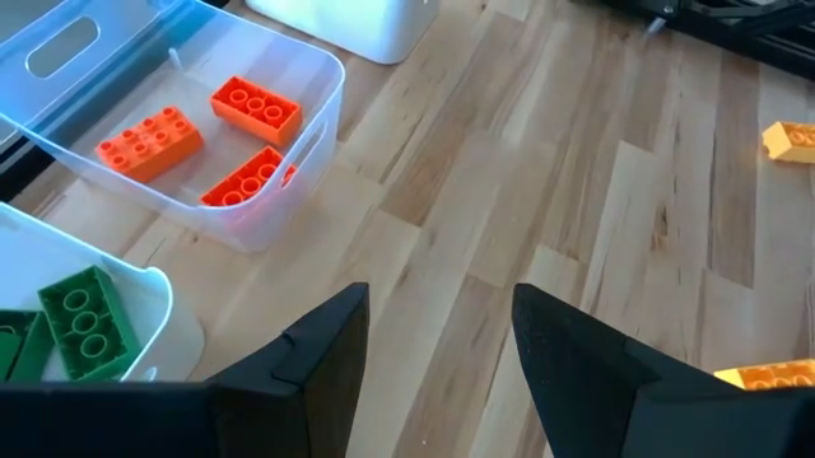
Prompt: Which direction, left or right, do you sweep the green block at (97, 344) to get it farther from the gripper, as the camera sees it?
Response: left

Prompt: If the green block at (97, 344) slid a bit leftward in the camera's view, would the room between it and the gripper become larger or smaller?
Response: larger

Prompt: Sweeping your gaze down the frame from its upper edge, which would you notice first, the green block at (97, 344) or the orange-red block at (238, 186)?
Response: the orange-red block

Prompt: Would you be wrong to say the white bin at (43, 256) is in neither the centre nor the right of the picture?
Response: no

